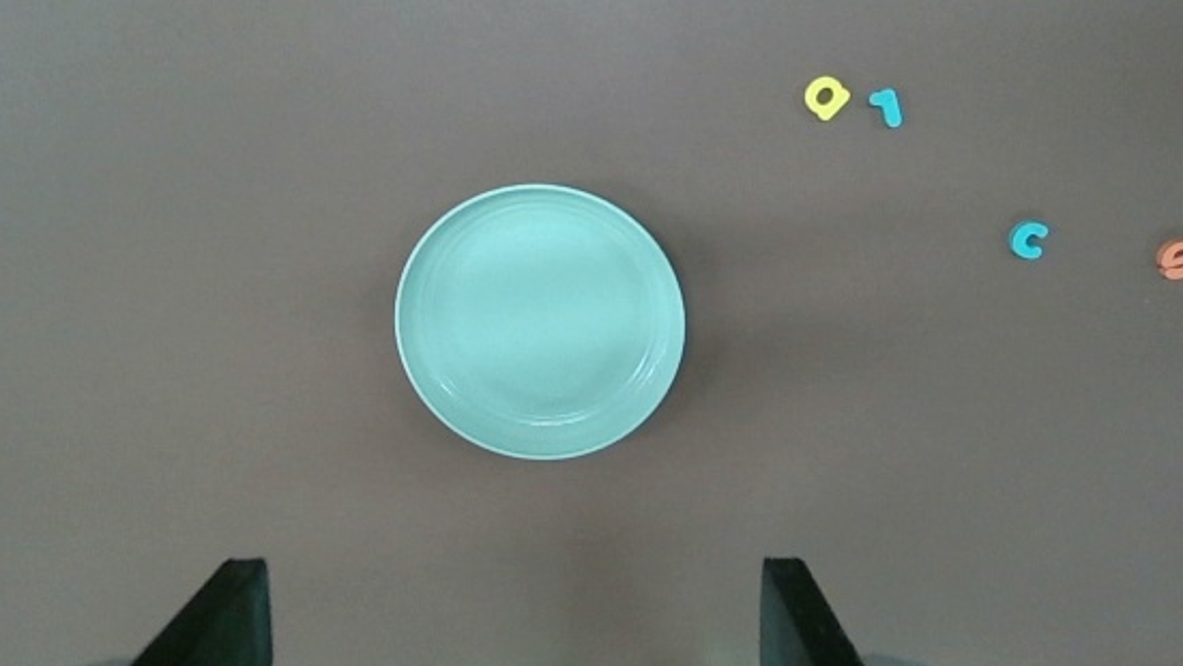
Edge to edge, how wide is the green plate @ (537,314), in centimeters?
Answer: around 19.6 cm
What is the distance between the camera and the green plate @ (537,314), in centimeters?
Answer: around 58.4 cm
